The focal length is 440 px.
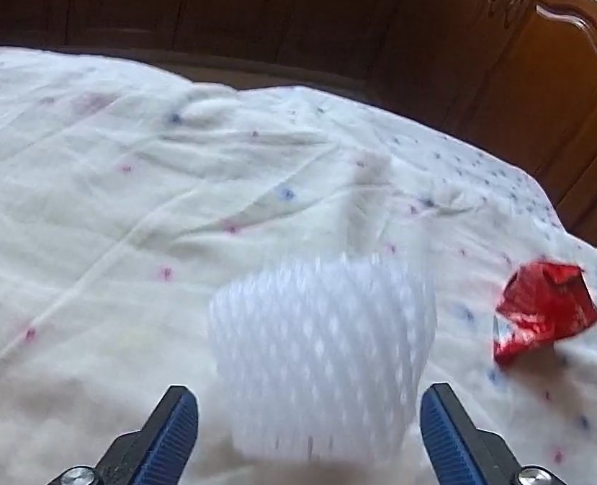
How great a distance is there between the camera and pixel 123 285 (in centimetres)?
19.7

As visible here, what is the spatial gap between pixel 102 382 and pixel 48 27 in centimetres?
134.4

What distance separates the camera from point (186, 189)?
253 millimetres

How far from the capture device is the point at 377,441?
0.406 feet

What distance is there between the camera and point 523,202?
1.698 feet

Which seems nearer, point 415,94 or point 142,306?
point 142,306

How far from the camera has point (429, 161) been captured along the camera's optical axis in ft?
1.599

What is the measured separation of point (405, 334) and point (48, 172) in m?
0.215

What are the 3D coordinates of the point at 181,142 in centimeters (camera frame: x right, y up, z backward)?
(-7.6, 6.6, -27.9)

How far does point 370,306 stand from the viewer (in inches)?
4.90

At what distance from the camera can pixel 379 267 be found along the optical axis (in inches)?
5.16

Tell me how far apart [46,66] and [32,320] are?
9.41 inches

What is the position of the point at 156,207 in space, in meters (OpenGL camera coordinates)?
(-0.078, 0.020, -0.236)

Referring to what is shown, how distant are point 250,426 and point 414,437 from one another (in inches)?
3.59

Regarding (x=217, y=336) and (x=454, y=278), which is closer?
(x=217, y=336)

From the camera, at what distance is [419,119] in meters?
1.294

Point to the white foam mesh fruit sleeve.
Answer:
(324, 355)
